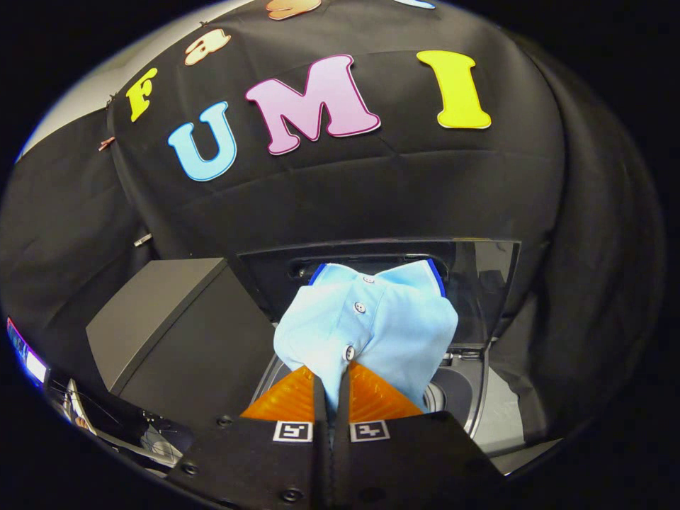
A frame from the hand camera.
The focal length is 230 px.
| closer to viewer pixel <199, 336> vs pixel <397, 233> | Pixel <199, 336> |
| extra depth of pixel <378, 193> over pixel <423, 159> | 9.7 cm |
| camera-to-pixel <479, 354> distance | 27.5 cm |
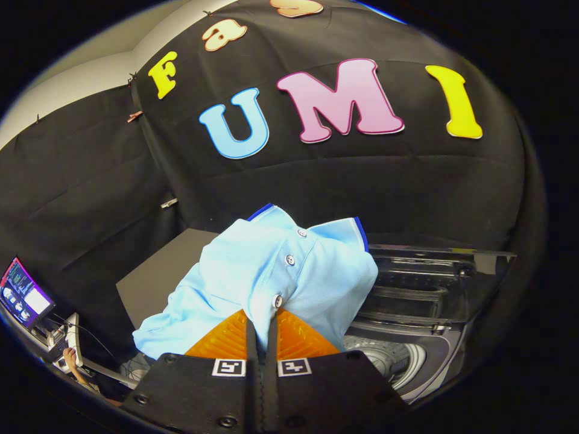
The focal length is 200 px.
| closer to viewer pixel <319, 353> vs pixel <316, 222> | Pixel <319, 353> |
| extra depth of pixel <163, 244> over pixel <102, 185> | 32.3 cm |
| camera-to-pixel <288, 315> distance | 11.9 cm |
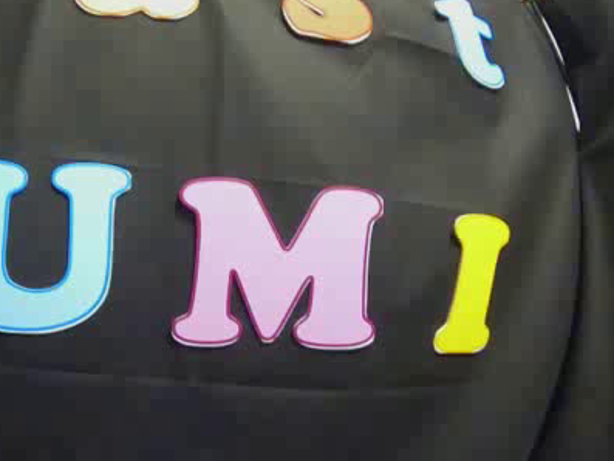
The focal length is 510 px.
| closer to viewer pixel <291, 441> vs pixel <470, 370> | Pixel <291, 441> |
| extra depth of pixel <399, 231> over pixel <180, 259> | 14.6 cm |
| camera-to-pixel <469, 140> distance | 101.8 cm |
